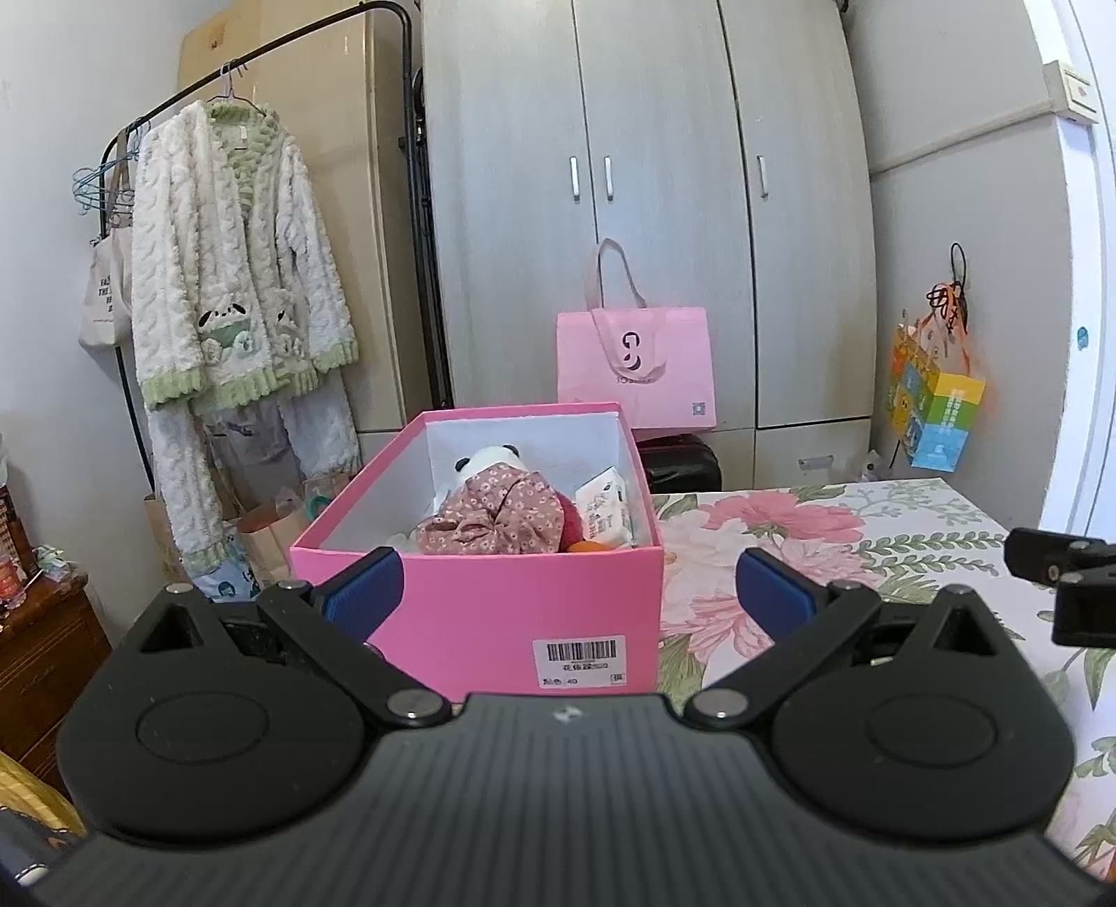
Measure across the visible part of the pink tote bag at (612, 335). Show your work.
True span ≈ 31.2 cm
Edge pixels: (557, 337), (708, 334)
Span in pixels = √((708 - 557)² + (337 - 334)²) = 151 px
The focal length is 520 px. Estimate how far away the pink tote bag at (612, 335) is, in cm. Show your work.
Distance = focal length × true span / span in pixels = 520 × 31.2 / 151 = 107.4 cm
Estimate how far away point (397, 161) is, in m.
1.219
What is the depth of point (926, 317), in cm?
84.5
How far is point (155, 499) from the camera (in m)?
1.109
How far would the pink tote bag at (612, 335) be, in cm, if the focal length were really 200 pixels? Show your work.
Distance = focal length × true span / span in pixels = 200 × 31.2 / 151 = 41.3 cm
